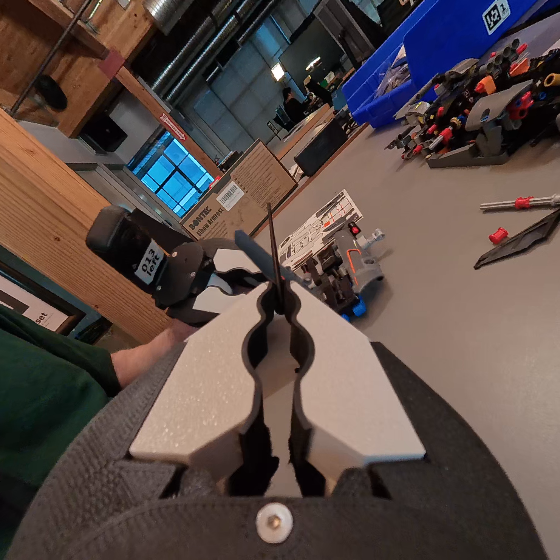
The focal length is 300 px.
[request] how much behind the point at <531, 371> is the point at <29, 24>
a. 3.486 metres b. 9.200 metres c. 5.663 metres
[reply] a.
[request] Work out how far the point at <33, 299> is from the camera's viewpoint.
a. 0.655 metres b. 0.323 metres c. 1.328 metres d. 2.696 metres
[reply] a.
[request] In this picture, how far from the camera is the point at <132, 451>?
a. 0.094 metres b. 0.060 metres c. 0.038 metres
[reply] b.
[request] If I'm looking through this camera, how far away is the point at <295, 141>?
a. 4.032 metres b. 1.883 metres
[reply] b.
